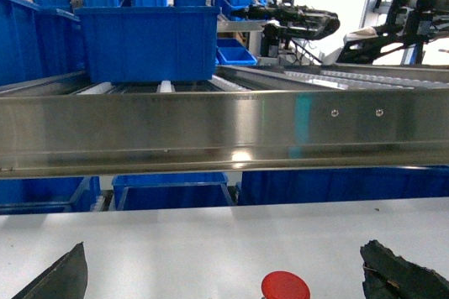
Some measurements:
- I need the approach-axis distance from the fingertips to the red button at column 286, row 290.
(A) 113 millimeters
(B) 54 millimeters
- (A) 113 millimeters
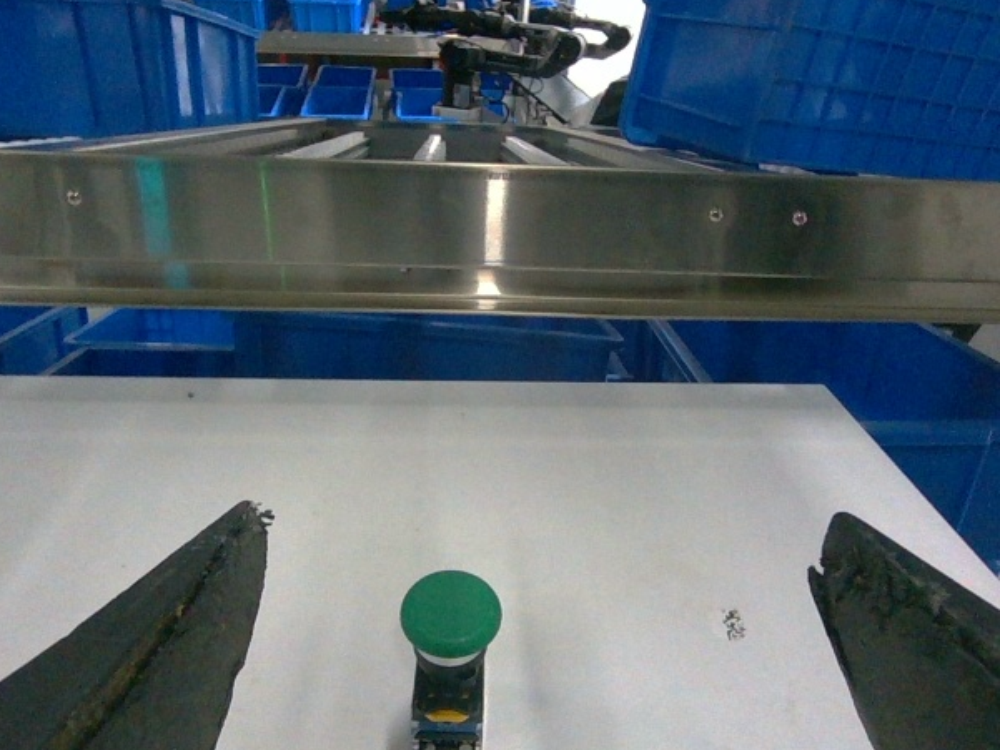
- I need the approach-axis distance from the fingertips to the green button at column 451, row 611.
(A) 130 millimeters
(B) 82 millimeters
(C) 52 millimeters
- (B) 82 millimeters
